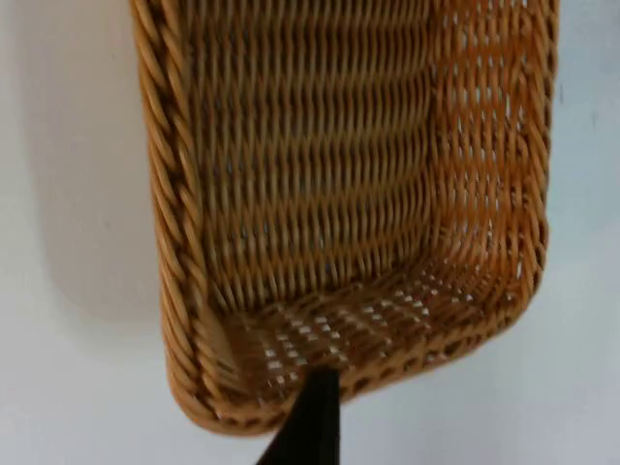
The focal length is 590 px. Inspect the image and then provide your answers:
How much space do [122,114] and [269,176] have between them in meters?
0.066

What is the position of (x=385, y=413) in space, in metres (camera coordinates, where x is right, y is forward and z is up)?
(0.042, 0.349, -0.100)

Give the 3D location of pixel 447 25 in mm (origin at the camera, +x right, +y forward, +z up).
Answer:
(64, 290, 105)

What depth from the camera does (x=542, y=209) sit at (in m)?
0.283

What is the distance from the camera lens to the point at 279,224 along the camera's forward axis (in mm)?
272

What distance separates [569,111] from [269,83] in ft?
0.710

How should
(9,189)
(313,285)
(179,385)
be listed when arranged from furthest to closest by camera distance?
(313,285) → (9,189) → (179,385)

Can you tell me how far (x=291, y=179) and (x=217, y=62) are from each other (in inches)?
2.36

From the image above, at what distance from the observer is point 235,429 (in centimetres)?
20.5

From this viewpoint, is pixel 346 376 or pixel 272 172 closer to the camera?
pixel 346 376

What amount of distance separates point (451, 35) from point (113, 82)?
0.160 metres

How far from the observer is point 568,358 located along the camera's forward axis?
42.7 cm

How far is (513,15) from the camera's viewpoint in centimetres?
26.8

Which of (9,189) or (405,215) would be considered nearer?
(9,189)

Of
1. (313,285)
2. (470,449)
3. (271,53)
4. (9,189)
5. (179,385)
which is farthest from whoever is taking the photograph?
(470,449)

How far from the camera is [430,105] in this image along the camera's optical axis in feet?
0.993

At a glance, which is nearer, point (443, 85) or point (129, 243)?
point (129, 243)

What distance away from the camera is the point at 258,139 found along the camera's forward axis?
0.258 metres

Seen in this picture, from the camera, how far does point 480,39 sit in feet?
0.924

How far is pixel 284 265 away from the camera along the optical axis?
0.276m

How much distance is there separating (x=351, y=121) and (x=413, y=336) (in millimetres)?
103

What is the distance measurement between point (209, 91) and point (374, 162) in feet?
0.295

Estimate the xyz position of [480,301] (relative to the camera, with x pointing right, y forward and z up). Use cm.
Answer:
(8.0, 28.8, -2.9)
